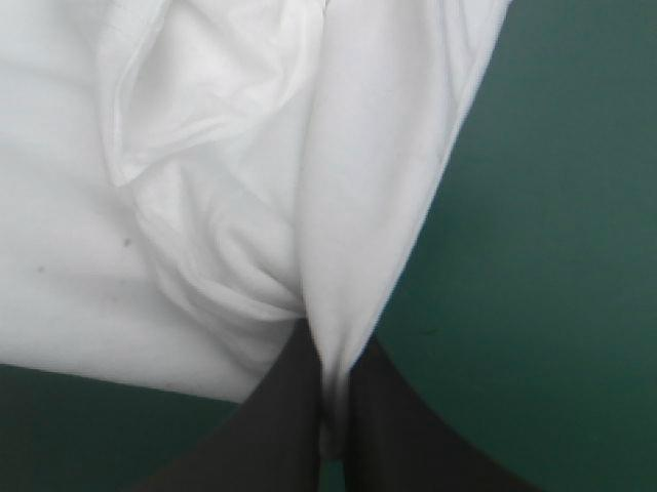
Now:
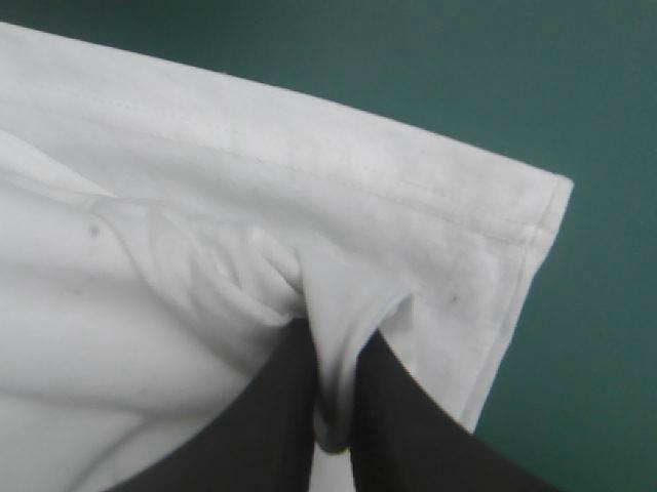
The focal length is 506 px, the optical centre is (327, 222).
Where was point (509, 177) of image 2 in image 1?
out of view
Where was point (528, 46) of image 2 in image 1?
out of view
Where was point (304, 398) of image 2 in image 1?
on the gripper
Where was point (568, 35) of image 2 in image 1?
out of view
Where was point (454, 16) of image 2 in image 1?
out of view
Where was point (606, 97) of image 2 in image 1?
out of view
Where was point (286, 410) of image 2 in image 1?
on the gripper
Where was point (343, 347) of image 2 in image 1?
moved
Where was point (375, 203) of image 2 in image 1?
out of view
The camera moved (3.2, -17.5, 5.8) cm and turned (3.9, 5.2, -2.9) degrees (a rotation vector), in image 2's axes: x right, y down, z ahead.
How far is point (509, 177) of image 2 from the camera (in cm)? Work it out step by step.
Same point in image 1: out of view, so can't triangulate
Depth by eye ≈ 14.8 cm
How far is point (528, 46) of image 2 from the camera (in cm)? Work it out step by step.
Same point in image 1: out of view, so can't triangulate
Depth by eye ≈ 14.7 cm
